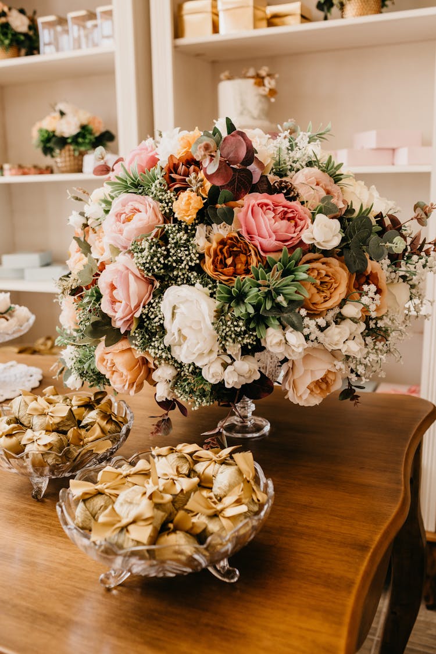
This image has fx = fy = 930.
1. Does the flower arrangement in basket seen at (69, 135) fit in 0.1 metres of space side to side? True or false?
False.
2. depth of the footed glass bowl seen at (162, 552)
Report lengths in metres. No need to be exact.
1.0
3. What's nearer the camera in this picture, the glass pedestal vase or the flower arrangement in basket seen at (69, 135)?
glass pedestal vase
